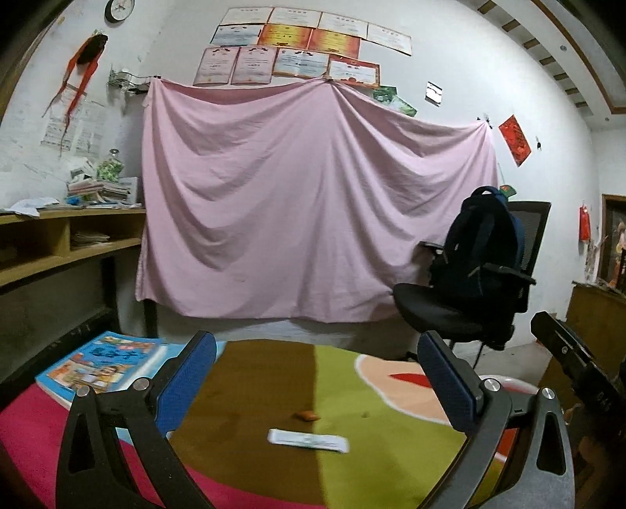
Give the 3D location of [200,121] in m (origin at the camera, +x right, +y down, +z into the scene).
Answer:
(-0.506, -0.634, 0.839)

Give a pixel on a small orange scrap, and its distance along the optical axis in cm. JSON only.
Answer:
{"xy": [306, 415], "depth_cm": 23.2}

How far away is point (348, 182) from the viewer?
40.17 inches

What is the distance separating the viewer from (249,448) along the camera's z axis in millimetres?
170

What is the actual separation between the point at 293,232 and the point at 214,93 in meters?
0.785

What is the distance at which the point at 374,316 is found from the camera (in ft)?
3.715

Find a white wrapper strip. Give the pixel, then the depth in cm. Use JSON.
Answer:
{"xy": [307, 440], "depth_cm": 19.4}

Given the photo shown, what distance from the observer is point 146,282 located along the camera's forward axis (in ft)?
2.915

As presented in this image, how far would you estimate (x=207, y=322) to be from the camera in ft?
3.504

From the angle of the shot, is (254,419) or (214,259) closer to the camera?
(254,419)

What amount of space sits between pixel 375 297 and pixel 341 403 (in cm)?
89.4

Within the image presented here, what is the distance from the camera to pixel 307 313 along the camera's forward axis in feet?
3.630

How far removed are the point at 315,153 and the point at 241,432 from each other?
103.6 cm

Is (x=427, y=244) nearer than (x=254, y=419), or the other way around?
(x=254, y=419)

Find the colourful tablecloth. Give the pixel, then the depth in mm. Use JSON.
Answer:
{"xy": [254, 392], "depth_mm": 261}

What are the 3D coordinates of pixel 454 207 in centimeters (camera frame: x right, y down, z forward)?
(74.2, -30.0, 108.8)

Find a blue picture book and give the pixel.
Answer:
(106, 361)

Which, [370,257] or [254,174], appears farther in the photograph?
[370,257]

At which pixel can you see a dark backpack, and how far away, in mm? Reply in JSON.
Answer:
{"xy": [485, 250], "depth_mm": 636}

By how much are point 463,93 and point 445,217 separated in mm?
883

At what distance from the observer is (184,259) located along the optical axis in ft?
3.086

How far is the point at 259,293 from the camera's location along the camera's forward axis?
105.2 centimetres

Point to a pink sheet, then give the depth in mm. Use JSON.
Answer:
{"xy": [305, 195], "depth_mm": 1014}
